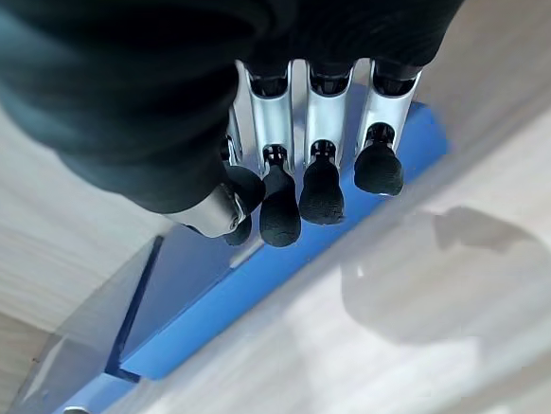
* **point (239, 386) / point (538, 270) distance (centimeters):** 23
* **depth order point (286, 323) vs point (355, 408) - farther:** point (286, 323)
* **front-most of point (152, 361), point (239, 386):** point (239, 386)
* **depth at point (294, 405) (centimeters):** 22
